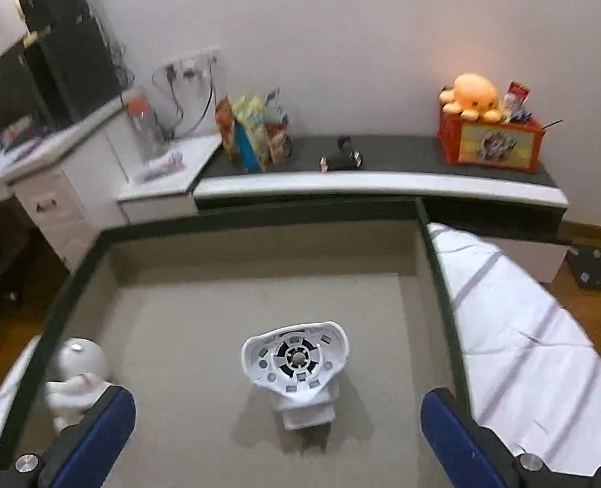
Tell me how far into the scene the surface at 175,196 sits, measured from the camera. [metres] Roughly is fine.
Approx. 1.03 m.
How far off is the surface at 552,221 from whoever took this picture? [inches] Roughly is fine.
Approx. 33 in.
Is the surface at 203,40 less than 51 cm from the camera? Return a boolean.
False
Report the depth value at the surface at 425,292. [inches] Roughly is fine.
Approx. 9 in.
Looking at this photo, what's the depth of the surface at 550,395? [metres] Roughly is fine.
Approx. 0.17 m.
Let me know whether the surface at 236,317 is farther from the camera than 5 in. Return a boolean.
True
